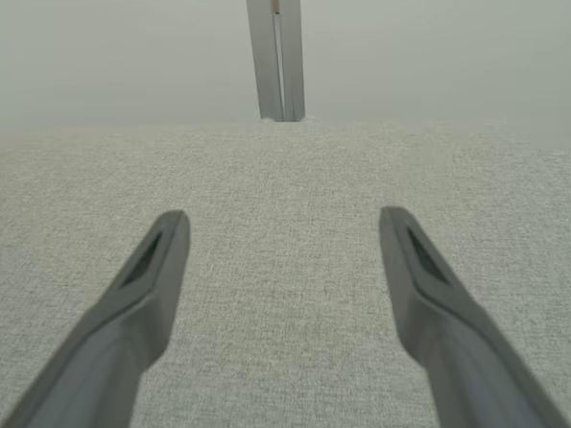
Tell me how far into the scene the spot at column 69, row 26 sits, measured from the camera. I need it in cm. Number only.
72.2
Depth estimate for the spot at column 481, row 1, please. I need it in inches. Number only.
24.8
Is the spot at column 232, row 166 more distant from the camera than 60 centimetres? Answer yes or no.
no
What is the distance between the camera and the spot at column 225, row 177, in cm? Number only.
35.5
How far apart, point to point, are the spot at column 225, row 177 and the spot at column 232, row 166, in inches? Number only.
0.7
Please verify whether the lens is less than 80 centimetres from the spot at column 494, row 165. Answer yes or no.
yes
